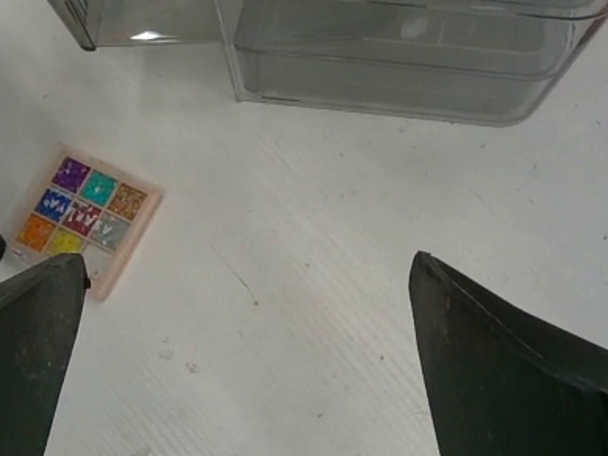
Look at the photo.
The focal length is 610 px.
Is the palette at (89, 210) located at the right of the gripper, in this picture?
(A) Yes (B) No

B

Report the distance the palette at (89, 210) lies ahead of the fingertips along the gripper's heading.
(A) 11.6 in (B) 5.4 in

B

